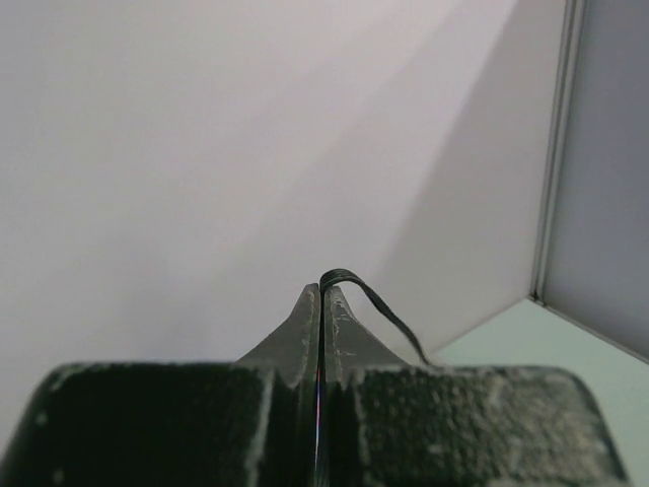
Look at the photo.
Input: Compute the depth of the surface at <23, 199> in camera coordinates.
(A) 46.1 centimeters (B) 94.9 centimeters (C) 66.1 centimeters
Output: (A)
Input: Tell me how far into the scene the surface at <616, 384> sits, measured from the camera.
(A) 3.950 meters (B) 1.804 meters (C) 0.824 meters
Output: (C)
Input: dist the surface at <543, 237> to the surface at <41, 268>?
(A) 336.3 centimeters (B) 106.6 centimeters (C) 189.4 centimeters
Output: (B)
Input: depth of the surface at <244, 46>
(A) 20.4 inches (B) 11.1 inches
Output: (A)
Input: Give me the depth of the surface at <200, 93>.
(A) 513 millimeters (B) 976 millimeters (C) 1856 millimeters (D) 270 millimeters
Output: (A)
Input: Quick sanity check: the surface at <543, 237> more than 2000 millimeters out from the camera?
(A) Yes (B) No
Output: (B)
